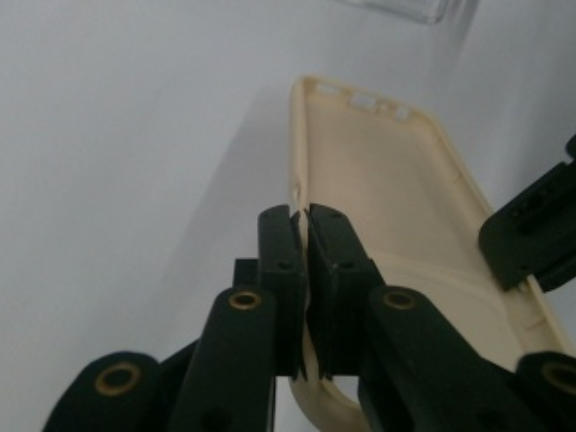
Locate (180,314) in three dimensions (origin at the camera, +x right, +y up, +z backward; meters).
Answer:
(-0.057, -0.052, -0.203)

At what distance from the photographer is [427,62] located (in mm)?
251

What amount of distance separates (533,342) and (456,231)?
47 mm

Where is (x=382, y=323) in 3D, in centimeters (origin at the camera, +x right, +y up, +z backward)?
(1.5, -1.7, -6.4)

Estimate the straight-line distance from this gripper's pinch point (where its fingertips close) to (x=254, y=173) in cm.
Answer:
12.1

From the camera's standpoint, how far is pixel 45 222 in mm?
221

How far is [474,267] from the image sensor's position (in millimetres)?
131

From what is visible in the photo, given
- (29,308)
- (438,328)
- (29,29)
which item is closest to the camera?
(438,328)

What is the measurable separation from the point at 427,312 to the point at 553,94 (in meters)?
0.236

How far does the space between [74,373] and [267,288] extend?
0.173 metres

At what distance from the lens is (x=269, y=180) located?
8.95 inches

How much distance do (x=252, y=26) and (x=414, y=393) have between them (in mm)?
264

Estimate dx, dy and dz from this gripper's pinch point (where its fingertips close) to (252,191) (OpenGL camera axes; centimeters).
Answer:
(-2.2, 2.2, -11.2)

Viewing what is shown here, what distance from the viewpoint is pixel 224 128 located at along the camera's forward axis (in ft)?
0.785

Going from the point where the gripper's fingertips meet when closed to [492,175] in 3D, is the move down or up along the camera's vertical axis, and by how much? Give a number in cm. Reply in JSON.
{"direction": "up", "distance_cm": 3.0}

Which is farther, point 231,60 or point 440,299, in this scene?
point 231,60

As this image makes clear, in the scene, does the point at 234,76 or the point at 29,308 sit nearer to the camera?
the point at 29,308

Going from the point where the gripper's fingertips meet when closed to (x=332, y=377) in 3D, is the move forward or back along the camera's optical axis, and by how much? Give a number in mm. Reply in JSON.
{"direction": "back", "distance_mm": 35}

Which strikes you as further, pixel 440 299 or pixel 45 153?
pixel 45 153

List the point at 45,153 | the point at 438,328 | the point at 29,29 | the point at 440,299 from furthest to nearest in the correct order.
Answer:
the point at 29,29 > the point at 45,153 > the point at 440,299 > the point at 438,328

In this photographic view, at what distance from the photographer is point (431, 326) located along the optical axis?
0.210 ft

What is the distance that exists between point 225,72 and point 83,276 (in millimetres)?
153

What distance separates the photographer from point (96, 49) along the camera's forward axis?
0.262 metres

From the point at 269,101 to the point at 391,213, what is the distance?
0.135 meters

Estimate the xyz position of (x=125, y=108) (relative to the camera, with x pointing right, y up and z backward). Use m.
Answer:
(-0.105, 0.069, -0.245)

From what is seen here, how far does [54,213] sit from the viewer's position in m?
0.223

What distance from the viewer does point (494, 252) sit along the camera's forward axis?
0.422ft
